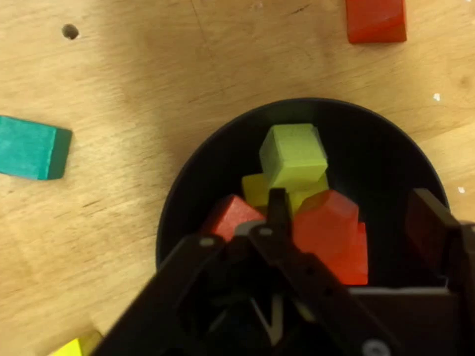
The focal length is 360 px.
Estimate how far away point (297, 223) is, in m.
0.210
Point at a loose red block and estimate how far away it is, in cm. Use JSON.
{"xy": [375, 21], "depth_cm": 24.5}
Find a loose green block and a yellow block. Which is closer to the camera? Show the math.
Loose green block: at (25, 149), depth ~ 21.0 cm
Yellow block: at (253, 190), depth ~ 23.6 cm
Compare the depths: 21.0 < 23.6
Closer: loose green block
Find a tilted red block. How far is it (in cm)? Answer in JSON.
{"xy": [232, 217], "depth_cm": 21.9}
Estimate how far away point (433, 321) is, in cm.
8.6
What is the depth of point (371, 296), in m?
0.094
